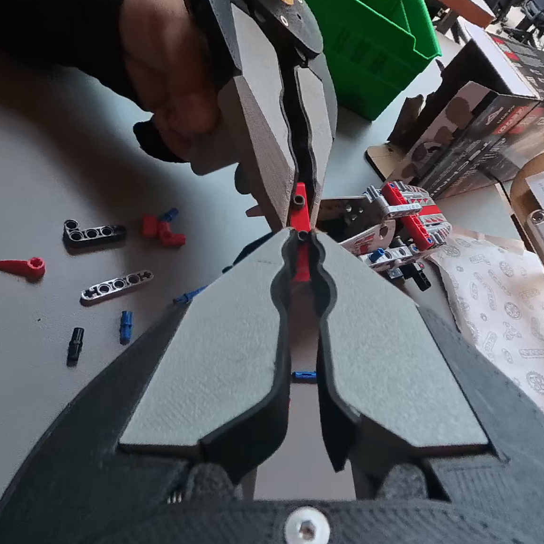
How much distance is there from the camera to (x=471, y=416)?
2.61 inches

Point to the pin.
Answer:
[302,235]

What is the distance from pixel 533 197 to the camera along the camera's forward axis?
36.3cm

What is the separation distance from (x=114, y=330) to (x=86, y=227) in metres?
0.068

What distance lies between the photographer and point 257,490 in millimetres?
198

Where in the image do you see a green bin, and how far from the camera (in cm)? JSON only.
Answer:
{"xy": [366, 13], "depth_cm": 35.2}

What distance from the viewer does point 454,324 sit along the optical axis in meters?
0.329

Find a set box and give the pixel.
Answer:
(504, 135)

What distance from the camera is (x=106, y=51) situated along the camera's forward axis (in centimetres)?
24.0

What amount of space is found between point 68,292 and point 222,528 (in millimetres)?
192

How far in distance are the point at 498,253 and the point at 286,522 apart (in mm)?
412

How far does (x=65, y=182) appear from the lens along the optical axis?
0.247 m

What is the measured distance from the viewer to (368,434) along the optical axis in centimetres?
6.6

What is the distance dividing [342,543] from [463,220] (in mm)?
447

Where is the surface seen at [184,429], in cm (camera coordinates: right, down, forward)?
(-1.5, 2.7, 6.8)

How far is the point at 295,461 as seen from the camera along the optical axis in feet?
0.700

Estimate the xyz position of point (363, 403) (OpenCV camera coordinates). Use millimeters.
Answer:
(17, 25, 70)
